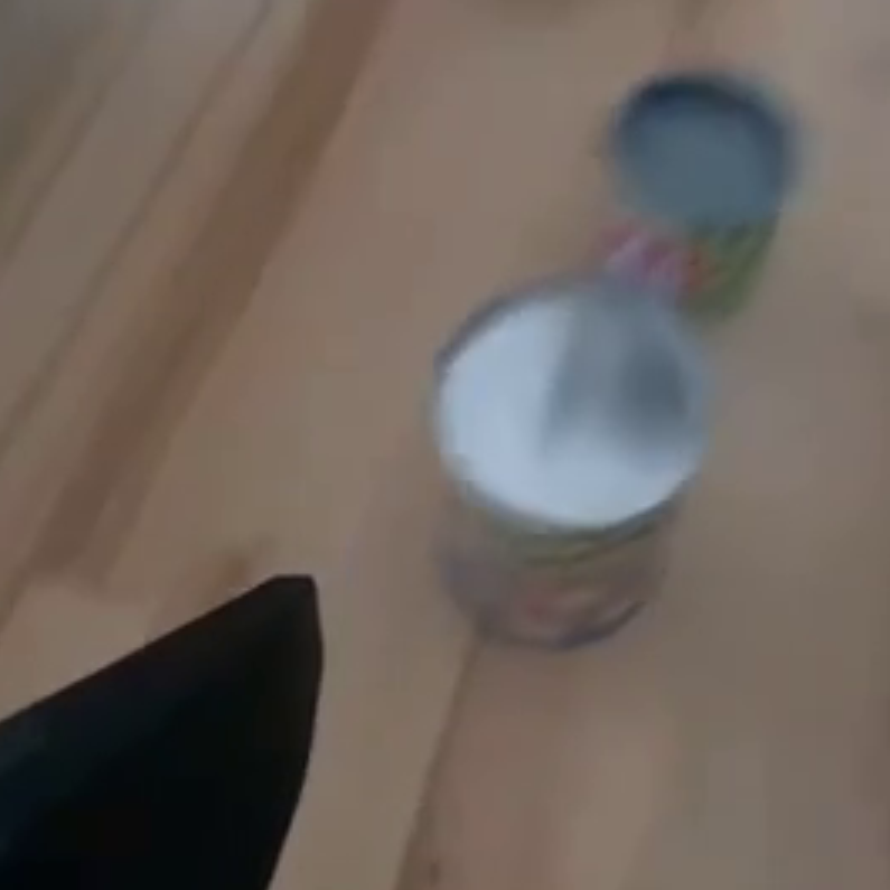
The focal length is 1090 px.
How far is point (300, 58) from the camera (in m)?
0.424
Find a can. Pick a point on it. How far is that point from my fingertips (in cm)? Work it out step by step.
Where the fingertips would meet: pixel (682, 641), depth ≈ 11.0 cm
Can: pixel (569, 394), depth ≈ 25.6 cm
Ahead = object depth − fingertip depth = 25.6 − 11.0 = 14.6 cm
Right of the fingertips ≈ -1.3 cm
Down from the fingertips ≈ -3.2 cm
Total distance = √(ahead² + right² + down²) = √(14.6² + (-1.3)² + (-3.2)²) = 15.0 cm
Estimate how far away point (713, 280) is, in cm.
36.6
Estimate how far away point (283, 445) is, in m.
0.354
